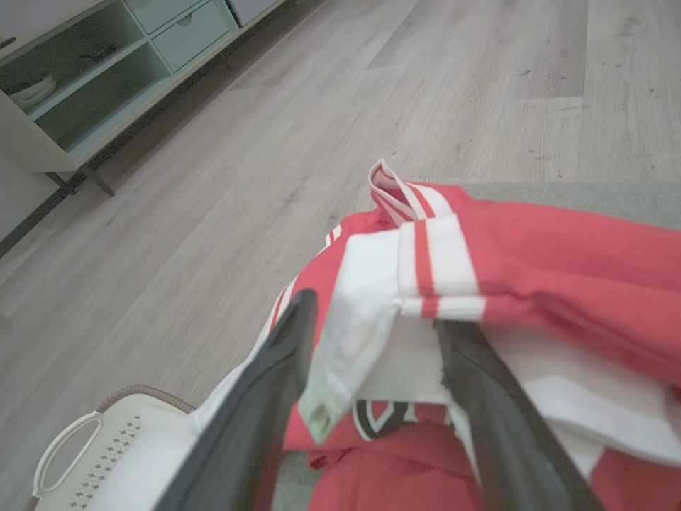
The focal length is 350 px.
### What's the camera depth reading for the garment at <594, 284>? [cm] Just the number.
6.7

### From the camera, how far is the white slotted basket at <104, 454>? [cm] Just the number.
50.6

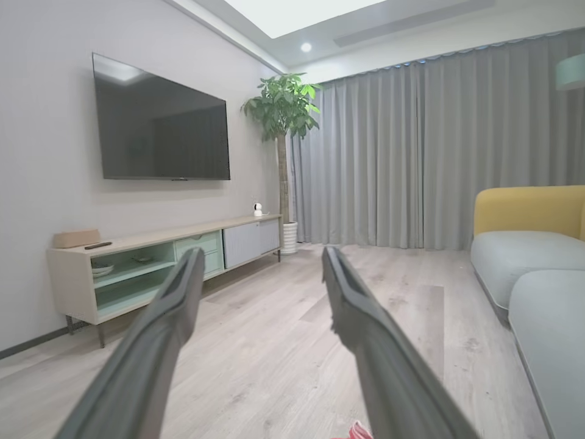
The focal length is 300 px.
### What's the camera depth reading for the wooden floor at <249, 366>? [cm] Just the number.
125.0

### From the camera, how far is pixel <431, 152>? [cm] Just the number.
343.3

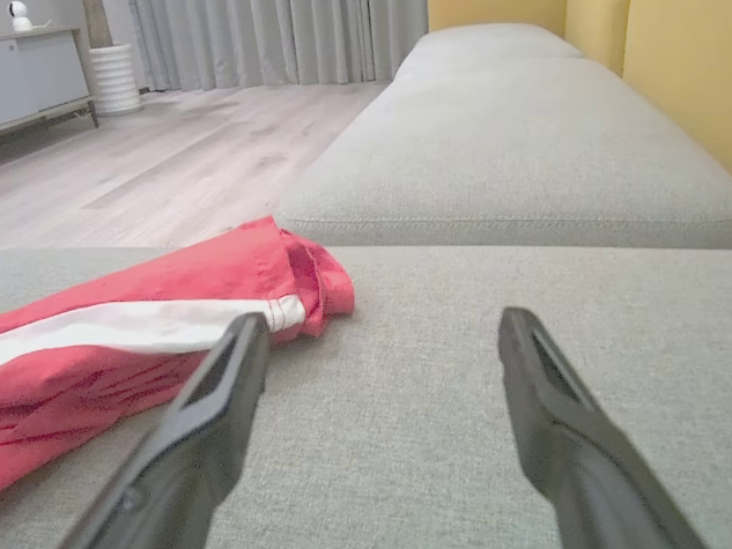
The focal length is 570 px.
### What's the camera depth reading for pixel <113, 57>? [cm] Just the number.
311.1

### From the camera, how far is pixel <726, 264>? [cm] Just the number.
39.0

